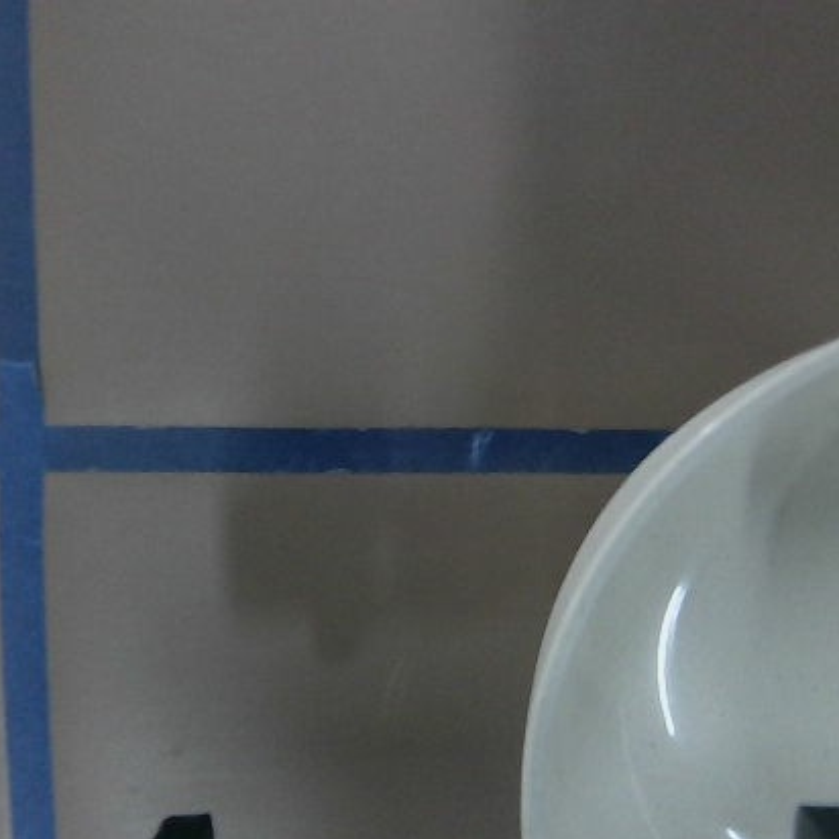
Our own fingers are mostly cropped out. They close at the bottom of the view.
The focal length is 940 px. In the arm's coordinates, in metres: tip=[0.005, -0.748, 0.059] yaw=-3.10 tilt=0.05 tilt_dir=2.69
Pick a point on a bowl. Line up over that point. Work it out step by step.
Bowl: pixel (815, 605)
Going straight down, the gripper lands at: (471, 713)
Gap right in the picture ≈ 0.075 m
Gap up in the picture ≈ 0.025 m
Picture right, in the arm's axes = (cos(yaw), sin(yaw)) = (cos(-3.10), sin(-3.10)) = (-0.999, -0.042)
Picture up, in the arm's axes = (-sin(yaw), cos(yaw)) = (0.042, -0.999)
Move = gap right × picture right + gap up × picture up = 0.075 × (-0.999, -0.042) + 0.025 × (0.042, -0.999) = (-0.074, -0.028) m
Target = tip + move = (0.005, -0.748) + (-0.074, -0.028) = (-0.069, -0.776) m
Distance to move = √((-0.074)² + (-0.028)²) = 0.079 m
Lined up to begin with (within 0.02 m)? 0.079 ≥ 0.02, so no
